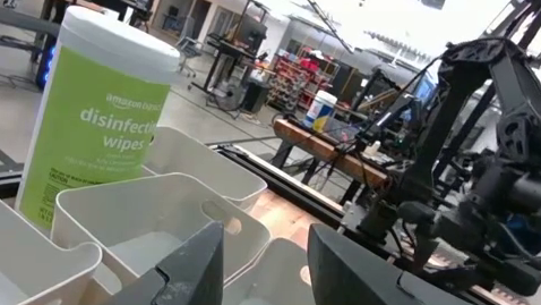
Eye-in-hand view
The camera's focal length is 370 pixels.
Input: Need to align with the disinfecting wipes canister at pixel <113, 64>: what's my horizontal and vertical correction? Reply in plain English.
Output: Approximately 110 mm left and 44 mm up.
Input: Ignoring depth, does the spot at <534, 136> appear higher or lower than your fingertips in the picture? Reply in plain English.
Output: The spot at <534, 136> is higher in the picture.
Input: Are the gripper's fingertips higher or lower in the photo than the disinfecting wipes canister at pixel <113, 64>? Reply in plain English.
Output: The gripper's fingertips are lower in the photo.
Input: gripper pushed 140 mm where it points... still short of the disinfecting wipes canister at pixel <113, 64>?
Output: yes
